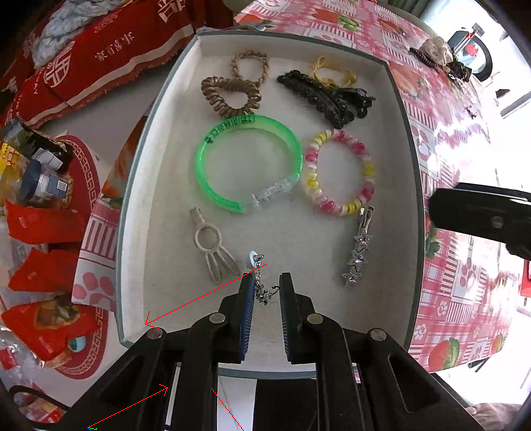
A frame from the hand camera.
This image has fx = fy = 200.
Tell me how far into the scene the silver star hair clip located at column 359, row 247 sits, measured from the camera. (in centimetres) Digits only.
14.3
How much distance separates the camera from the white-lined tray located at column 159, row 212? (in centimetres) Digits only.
14.2
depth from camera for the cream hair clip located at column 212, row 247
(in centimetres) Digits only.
13.8
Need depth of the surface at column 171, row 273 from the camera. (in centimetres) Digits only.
13.8
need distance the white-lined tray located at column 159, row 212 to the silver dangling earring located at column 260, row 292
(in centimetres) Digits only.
9.7
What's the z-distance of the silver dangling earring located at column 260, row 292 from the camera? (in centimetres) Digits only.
13.5
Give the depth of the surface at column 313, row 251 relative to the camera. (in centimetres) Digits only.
14.3
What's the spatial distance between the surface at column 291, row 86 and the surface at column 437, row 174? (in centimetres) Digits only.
18.4
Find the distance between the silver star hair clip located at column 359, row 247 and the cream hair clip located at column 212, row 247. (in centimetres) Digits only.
10.7
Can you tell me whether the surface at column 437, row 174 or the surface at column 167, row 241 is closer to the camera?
surface at column 167, row 241
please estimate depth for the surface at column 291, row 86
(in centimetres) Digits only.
15.7
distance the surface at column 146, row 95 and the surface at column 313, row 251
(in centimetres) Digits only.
106.8
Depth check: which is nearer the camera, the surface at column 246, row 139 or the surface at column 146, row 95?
surface at column 246, row 139
